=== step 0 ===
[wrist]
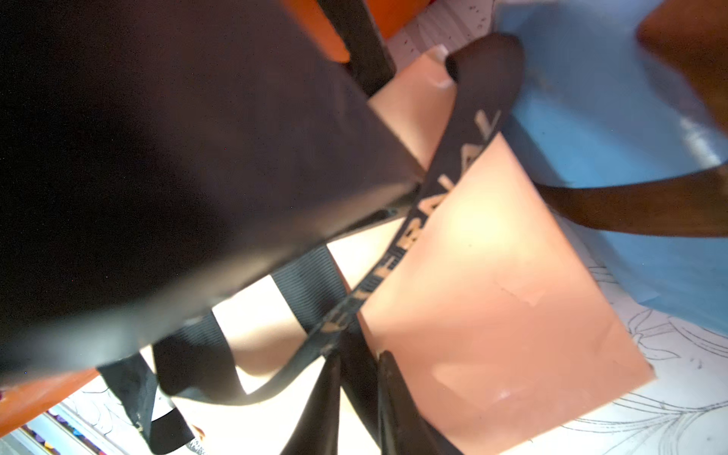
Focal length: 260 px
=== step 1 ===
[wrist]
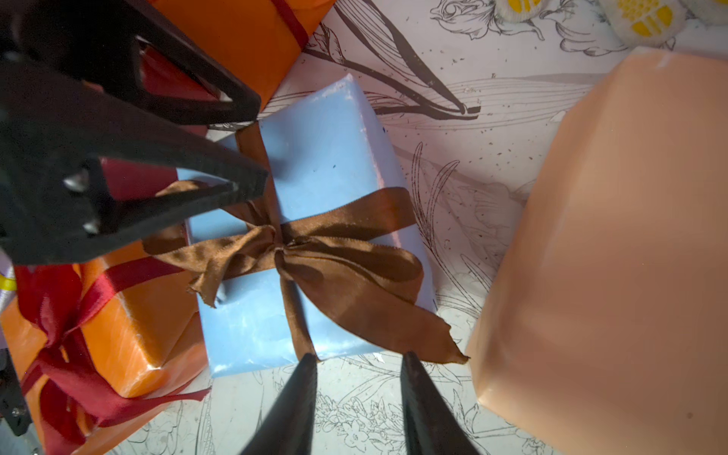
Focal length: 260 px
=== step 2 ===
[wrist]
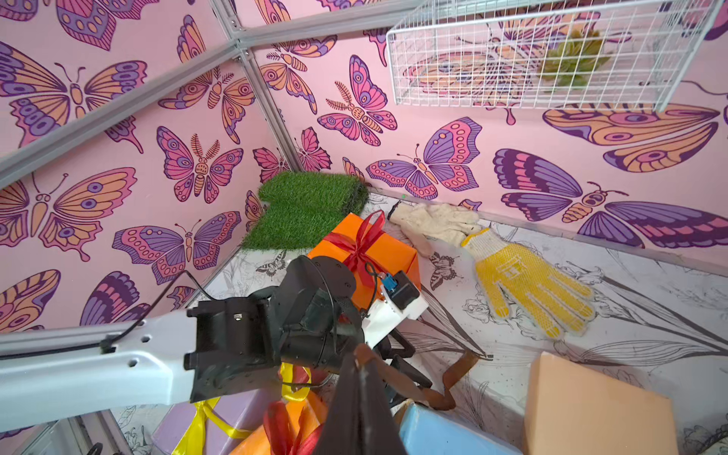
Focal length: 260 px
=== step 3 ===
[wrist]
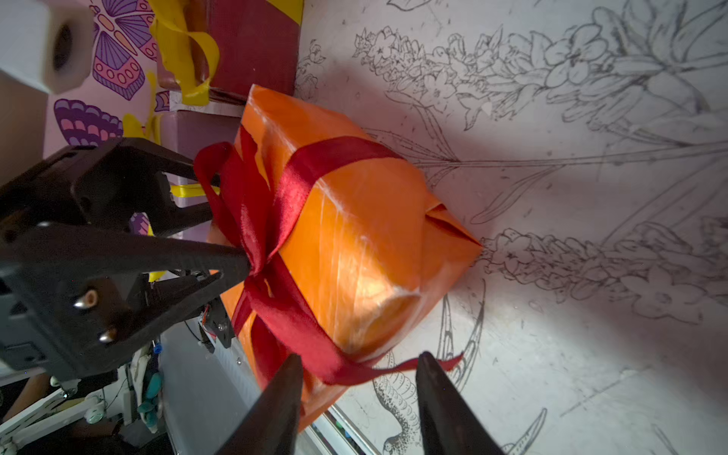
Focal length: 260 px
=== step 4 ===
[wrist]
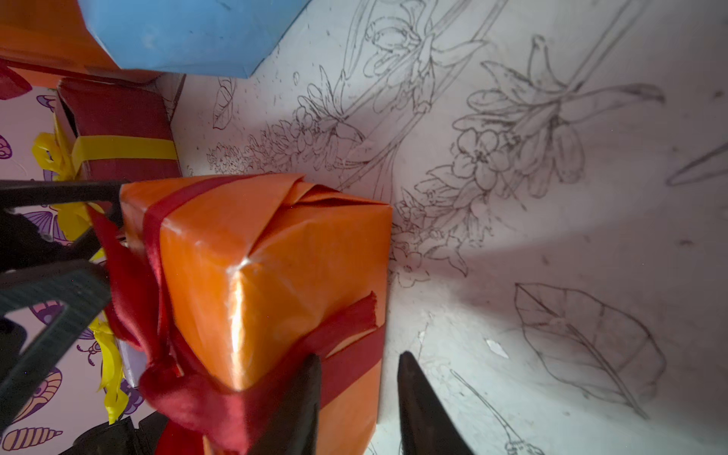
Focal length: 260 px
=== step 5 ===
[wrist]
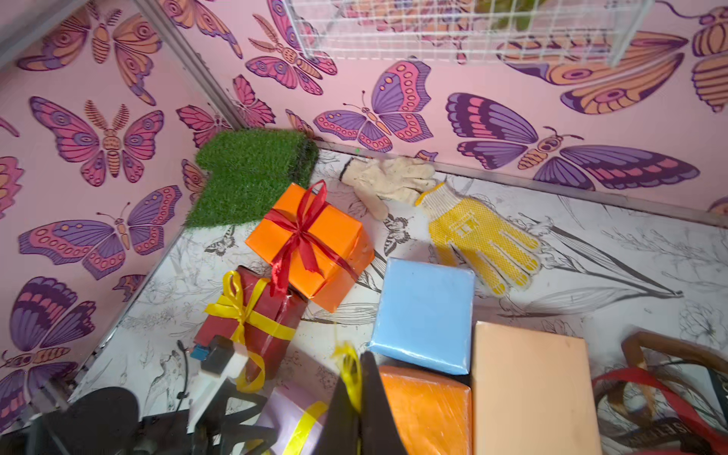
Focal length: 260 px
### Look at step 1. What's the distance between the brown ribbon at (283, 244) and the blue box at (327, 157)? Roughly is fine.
5 centimeters

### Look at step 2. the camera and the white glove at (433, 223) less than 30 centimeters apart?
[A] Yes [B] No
[B] No

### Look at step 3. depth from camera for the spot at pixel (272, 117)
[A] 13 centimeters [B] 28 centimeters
[A] 13 centimeters

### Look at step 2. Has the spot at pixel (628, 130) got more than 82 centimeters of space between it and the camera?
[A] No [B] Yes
[A] No

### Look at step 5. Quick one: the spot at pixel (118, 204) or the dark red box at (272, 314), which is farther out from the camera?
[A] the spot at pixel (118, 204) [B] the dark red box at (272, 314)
[A] the spot at pixel (118, 204)

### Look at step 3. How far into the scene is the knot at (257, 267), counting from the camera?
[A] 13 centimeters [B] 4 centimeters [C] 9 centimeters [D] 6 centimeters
[A] 13 centimeters

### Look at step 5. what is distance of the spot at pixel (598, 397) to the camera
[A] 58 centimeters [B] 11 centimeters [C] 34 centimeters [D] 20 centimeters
[C] 34 centimeters

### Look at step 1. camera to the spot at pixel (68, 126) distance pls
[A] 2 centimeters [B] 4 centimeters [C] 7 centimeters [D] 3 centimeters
[C] 7 centimeters

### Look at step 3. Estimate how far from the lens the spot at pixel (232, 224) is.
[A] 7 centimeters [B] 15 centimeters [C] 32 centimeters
[B] 15 centimeters

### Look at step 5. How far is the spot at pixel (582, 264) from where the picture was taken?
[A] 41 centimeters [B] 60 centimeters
[A] 41 centimeters

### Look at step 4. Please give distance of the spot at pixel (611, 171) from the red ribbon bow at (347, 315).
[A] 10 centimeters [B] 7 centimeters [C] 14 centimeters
[A] 10 centimeters

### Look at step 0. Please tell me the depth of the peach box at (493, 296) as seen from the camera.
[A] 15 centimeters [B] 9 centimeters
[B] 9 centimeters

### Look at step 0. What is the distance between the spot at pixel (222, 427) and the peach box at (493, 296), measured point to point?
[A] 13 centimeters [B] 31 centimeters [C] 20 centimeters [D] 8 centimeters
[A] 13 centimeters

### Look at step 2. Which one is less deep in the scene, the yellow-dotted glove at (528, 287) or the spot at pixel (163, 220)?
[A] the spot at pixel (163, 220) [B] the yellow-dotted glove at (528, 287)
[B] the yellow-dotted glove at (528, 287)

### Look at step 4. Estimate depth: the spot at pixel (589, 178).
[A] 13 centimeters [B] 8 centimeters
[B] 8 centimeters

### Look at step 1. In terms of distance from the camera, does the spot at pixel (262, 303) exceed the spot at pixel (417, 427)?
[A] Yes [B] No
[A] Yes

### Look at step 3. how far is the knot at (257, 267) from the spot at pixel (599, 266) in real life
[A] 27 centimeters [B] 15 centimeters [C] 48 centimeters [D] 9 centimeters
[B] 15 centimeters

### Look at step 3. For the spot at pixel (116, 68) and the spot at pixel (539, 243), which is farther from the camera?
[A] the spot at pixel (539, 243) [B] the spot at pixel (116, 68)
[B] the spot at pixel (116, 68)

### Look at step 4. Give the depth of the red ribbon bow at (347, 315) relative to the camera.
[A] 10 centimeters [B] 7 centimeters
[A] 10 centimeters

